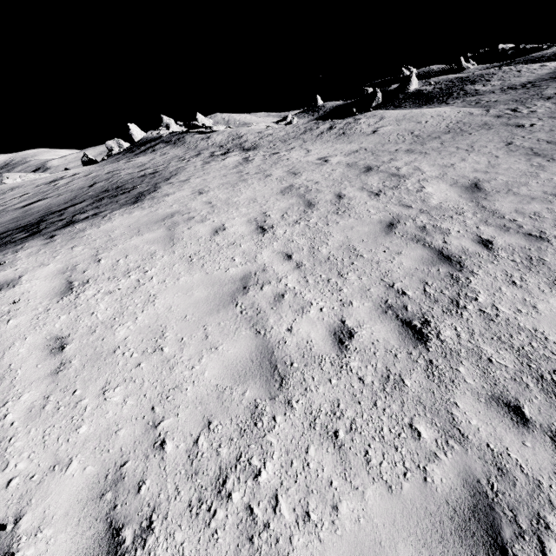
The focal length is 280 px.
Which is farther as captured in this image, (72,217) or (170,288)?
(72,217)

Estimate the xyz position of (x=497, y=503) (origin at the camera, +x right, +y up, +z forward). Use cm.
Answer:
(193, -199, 245)

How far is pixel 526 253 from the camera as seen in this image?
5398mm

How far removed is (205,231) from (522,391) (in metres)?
6.32

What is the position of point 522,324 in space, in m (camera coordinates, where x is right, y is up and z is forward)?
(3.50, -0.67, 3.98)

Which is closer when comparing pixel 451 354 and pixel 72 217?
pixel 451 354

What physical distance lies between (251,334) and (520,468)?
10.6 feet

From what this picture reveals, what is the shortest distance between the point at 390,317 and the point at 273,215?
4.47 metres

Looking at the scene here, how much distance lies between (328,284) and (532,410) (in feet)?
10.1

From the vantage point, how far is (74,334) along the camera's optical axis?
4.25 m

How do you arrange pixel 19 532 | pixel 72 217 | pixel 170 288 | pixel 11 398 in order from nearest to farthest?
pixel 19 532 → pixel 11 398 → pixel 170 288 → pixel 72 217

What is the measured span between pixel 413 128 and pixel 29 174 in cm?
2958

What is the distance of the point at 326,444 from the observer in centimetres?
291

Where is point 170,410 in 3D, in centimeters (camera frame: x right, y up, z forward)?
(-126, -156, 328)

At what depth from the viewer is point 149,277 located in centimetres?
536

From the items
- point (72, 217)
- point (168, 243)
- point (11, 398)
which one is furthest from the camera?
point (72, 217)

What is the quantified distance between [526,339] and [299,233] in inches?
179

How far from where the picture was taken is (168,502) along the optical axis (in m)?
2.59

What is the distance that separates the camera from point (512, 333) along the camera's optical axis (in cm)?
388

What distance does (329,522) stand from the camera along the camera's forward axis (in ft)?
7.95

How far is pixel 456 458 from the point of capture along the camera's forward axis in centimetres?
275

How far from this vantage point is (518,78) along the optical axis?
36562 millimetres

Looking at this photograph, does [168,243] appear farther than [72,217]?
No
